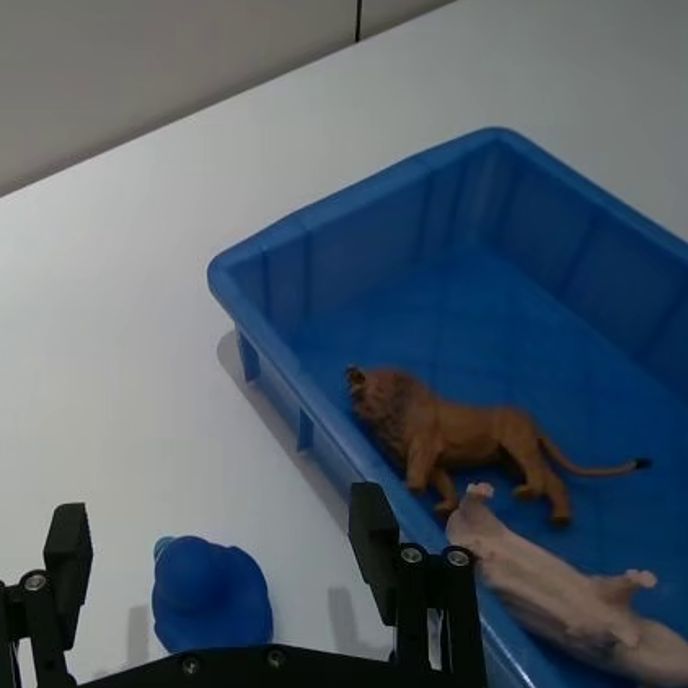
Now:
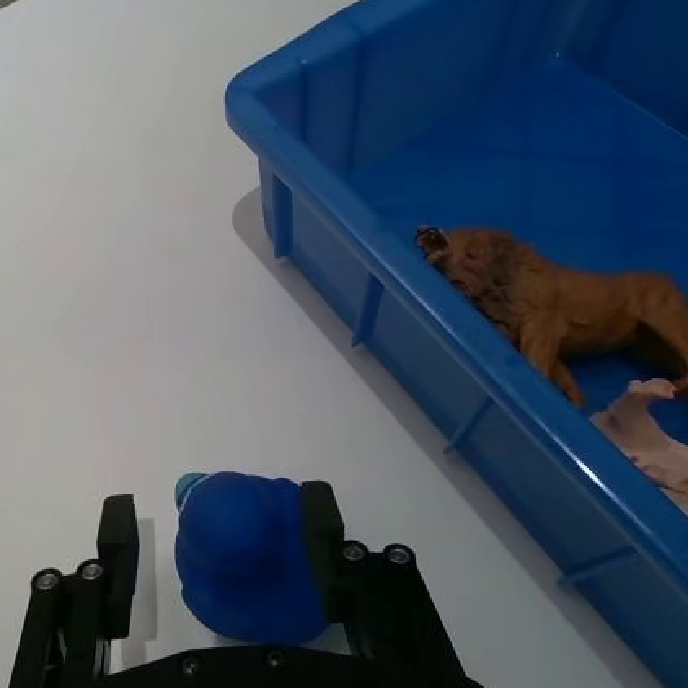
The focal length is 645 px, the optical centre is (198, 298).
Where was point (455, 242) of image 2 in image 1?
[370, 378]
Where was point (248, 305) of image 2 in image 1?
[223, 417]
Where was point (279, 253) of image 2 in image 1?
[248, 378]
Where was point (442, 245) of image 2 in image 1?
[361, 380]
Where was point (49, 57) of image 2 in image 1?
[87, 215]
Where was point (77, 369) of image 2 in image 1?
[92, 458]
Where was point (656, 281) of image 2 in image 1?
[513, 414]
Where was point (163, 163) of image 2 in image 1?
[168, 304]
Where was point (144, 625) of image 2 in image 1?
[128, 652]
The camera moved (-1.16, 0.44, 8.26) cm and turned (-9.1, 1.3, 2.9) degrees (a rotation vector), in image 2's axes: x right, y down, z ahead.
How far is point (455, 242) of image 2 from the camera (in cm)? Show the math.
Same point in image 1: (370, 378)
Lens distortion: small
Without the rotation = (370, 378) rotated by (9.1, -1.3, -2.9) degrees = (355, 267)
Parallax in x = 355 - 455 = -100 px
Pixels from centre = 355 - 198 = 157 px
Depth = (focal length * move right - pixels from centre * move ahead) / parallax = (645 * (-1.16) - 157 * 8.26) / (-100) = (-748.2 - 1296.82) / (-100) = -2045.02 / (-100) = 20.5 cm
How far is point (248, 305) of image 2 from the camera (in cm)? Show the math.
Same point in image 1: (223, 417)
Lens distortion: small
Without the rotation = (223, 417) rotated by (9.1, -1.3, -2.9) degrees = (211, 312)
Parallax in x = 211 - 248 = -37 px
Pixels from centre = 211 - 198 = 13 px
Depth = (focal length * move right - pixels from centre * move ahead) / parallax = (645 * (-1.16) - 13 * 8.26) / (-37) = (-748.2 - 107.38) / (-37) = -855.58 / (-37) = 23.1 cm
